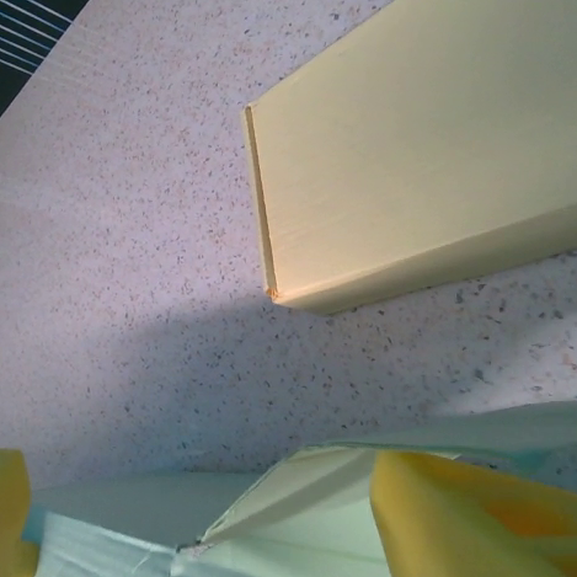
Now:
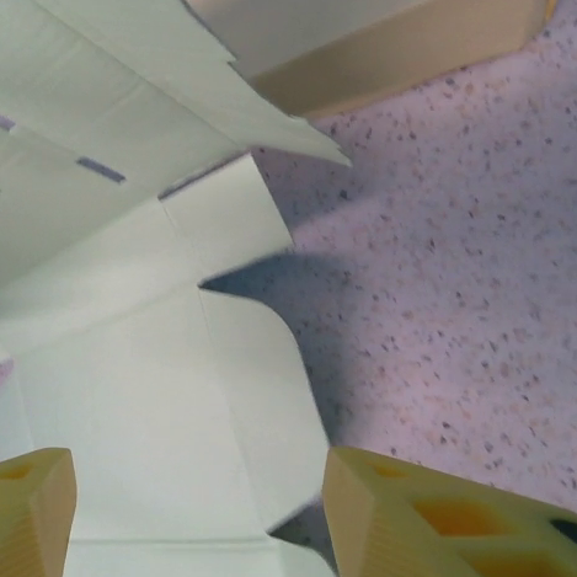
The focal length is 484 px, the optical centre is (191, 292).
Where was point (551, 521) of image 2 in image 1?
on the gripper
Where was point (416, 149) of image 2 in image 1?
[565, 331]
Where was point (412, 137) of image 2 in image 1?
[558, 316]
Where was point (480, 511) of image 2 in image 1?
on the gripper
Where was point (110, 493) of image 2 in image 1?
out of view
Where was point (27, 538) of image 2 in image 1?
on the gripper
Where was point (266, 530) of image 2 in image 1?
out of view
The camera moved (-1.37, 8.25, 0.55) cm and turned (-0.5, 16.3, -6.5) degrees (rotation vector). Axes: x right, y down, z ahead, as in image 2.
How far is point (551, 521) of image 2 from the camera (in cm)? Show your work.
In image 1: it moves with the camera, so can't triangulate
Depth by eye ≈ 6.2 cm
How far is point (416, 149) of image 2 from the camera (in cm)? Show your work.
In image 1: (565, 331)
Lens distortion: small
Corrected for the turn = (565, 331) rotated by (0.5, -16.3, 6.5) degrees = (375, 350)
Shift in y = 350 − 149 = 201 px
Pixels from centre = 350 − 292 = 58 px
Depth = (focal length × move down − pixels from centre × move ahead) / shift = (484 × 8.25 − 58 × 0.55) / 201 = (3993 − 31.9) / 201 = 3961.1 / 201 = 19.7 cm
